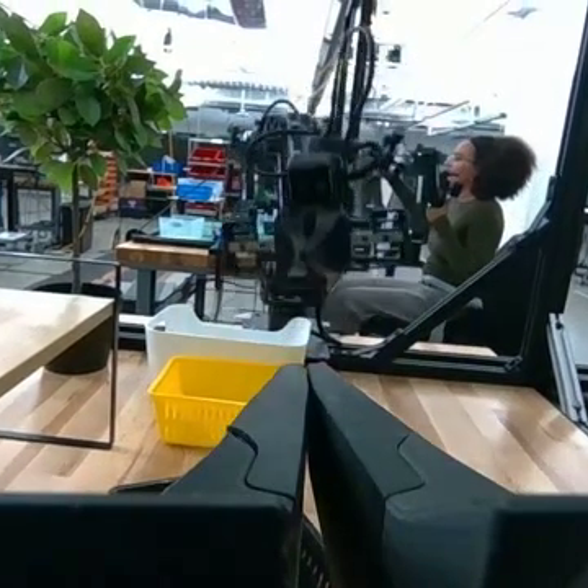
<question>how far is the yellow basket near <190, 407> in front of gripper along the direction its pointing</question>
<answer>Roughly 13 in ahead of the tips.</answer>
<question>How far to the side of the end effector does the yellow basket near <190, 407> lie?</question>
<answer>Estimate: 3 in to the left.</answer>
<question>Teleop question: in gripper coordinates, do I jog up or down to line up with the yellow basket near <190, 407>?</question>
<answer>The gripper should go down.</answer>
